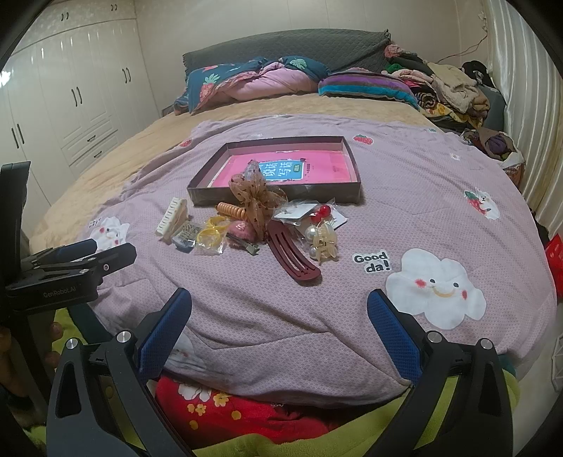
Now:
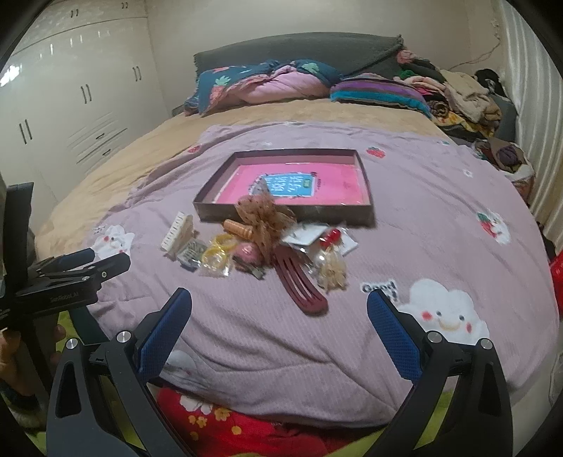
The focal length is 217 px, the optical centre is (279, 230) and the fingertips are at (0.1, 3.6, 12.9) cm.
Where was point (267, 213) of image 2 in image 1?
[259, 192]
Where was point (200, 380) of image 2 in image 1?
[196, 362]
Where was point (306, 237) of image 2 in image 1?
[297, 213]
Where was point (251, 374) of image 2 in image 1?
[247, 349]
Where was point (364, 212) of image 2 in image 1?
[353, 190]
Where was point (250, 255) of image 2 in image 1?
[243, 230]
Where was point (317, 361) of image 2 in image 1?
[314, 331]
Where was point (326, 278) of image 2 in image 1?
[318, 249]
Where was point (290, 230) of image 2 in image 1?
[282, 207]
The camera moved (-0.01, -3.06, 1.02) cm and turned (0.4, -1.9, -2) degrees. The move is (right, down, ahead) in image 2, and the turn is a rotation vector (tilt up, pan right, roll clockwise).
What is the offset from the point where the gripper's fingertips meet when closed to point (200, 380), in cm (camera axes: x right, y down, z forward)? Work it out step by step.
Same point in image 1: (196, 362)
Lens distortion: too large to triangulate
Depth by eye: about 22.8 cm
Right of the camera: about -10.9 cm
Down from the camera: about 20.5 cm
From the fingertips = (right, down, depth) - fingertips = (-10.9, 20.5, 22.8) - (0.1, 3.6, 12.9) = (-11.0, 16.9, 9.9) cm
Between the fingers? no
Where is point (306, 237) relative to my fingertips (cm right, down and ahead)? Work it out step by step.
Same point in image 1: (297, 213)
Lens distortion: small
Without the rotation = (297, 213) rotated by (-0.4, 1.9, 2) degrees = (305, 215)
Disparity in y = 215 - 237 = -22 px
Pixels from centre = 215 - 230 = -15 px
Depth = (focal length * move down - pixels from centre * move ahead) / disparity = (217 * (-3.06) - (-15) * 1.02) / (-22) = (-664.02 - (-15.3)) / (-22) = -648.72 / (-22) = 29.5 cm
Right of the camera = (x - centre x) * depth / focal length = (306 - 279) * 29.5 / 217 = 3.7 cm
Down from the camera = (y - centre y) * depth / focal length = (237 - 230) * 29.5 / 217 = 1.0 cm
From the fingertips = (right, down, depth) - fingertips = (3.7, 1.0, 29.5) - (0.1, 3.6, 12.9) = (3.6, -2.6, 16.6) cm
Between the fingers? no
